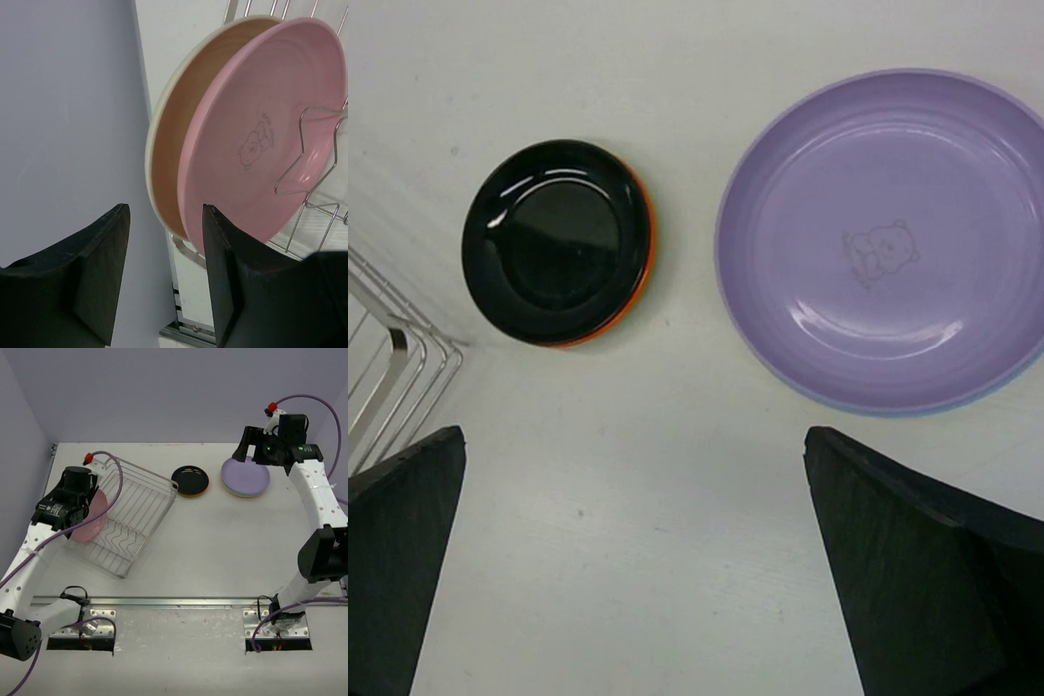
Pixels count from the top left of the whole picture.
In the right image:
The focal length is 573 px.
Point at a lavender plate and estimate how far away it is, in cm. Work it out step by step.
Position in the image: (900, 239)
Endpoints: (902, 71), (902, 413)
Span in the image = 413 - 71 = 342 px
Actual span ≈ 19.8 cm
Distance from the camera = focal length · actual span / span in the image = 573 · 19.8 / 342 = 33.2 cm
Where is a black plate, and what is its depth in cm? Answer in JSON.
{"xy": [561, 239], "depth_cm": 42.3}
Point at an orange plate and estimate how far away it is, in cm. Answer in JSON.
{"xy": [650, 254], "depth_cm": 39.0}
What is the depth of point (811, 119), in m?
0.346
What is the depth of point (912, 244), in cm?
34.5
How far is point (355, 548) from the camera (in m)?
0.092
